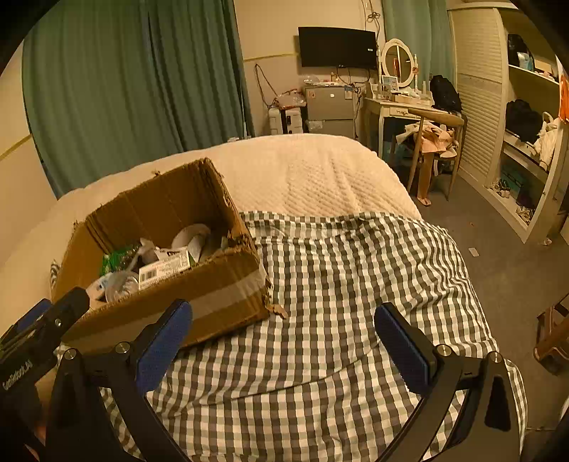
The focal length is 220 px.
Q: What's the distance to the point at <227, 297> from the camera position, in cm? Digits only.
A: 20.4
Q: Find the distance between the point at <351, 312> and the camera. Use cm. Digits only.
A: 27.7
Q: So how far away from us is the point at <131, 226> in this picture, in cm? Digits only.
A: 32.8
